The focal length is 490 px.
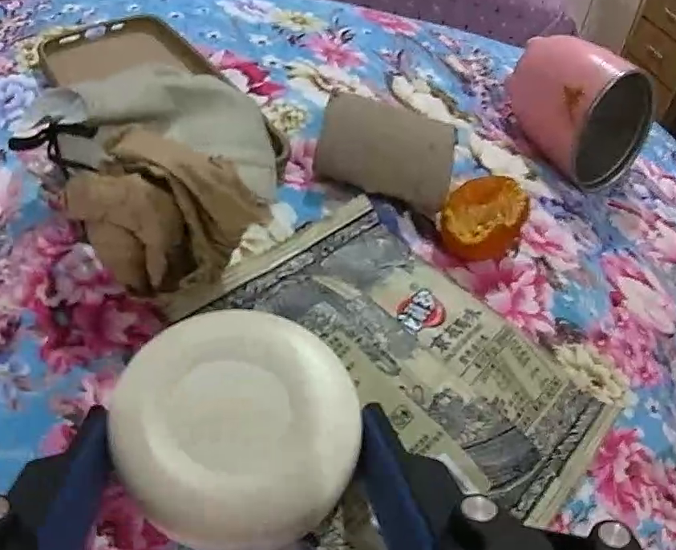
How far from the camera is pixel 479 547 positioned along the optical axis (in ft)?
0.230

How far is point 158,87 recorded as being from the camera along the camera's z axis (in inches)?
6.51

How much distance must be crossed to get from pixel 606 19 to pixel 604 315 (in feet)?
9.427

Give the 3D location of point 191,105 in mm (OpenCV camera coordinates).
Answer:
(-54, -66, 176)

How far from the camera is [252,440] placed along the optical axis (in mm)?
99

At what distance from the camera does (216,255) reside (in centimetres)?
13.7

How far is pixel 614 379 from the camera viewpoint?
167mm

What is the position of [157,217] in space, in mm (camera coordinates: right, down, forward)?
(-46, -15, 120)

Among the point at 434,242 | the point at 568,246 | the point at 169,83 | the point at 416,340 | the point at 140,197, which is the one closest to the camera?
the point at 140,197

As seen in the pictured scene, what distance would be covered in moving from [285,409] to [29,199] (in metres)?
0.127

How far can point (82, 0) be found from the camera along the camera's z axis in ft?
0.872

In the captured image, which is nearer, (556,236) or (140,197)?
(140,197)

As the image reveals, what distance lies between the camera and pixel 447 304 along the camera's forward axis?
15.8cm

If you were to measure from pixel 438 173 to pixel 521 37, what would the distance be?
88.9 cm

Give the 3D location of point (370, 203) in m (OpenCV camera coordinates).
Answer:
(0.013, -0.027, 0.187)

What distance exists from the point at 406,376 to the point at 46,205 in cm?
13.7

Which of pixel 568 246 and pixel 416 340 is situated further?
pixel 568 246

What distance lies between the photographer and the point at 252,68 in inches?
9.50

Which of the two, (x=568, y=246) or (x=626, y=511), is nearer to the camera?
(x=626, y=511)

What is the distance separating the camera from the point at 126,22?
24.1 cm

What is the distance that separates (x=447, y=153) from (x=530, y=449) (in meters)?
0.115

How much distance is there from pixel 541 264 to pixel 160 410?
16.3cm

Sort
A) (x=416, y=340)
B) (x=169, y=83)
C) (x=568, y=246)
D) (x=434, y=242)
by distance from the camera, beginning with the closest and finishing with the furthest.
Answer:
(x=416, y=340) < (x=169, y=83) < (x=434, y=242) < (x=568, y=246)
